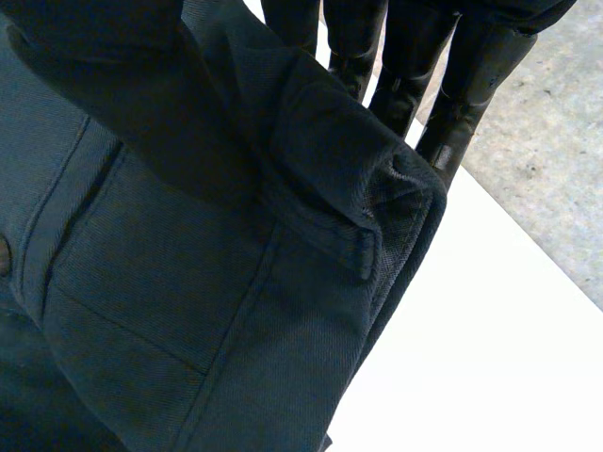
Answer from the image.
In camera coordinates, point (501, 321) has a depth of 0.459 meters.
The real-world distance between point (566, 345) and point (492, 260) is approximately 0.140 meters.
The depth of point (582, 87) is 0.534 meters.
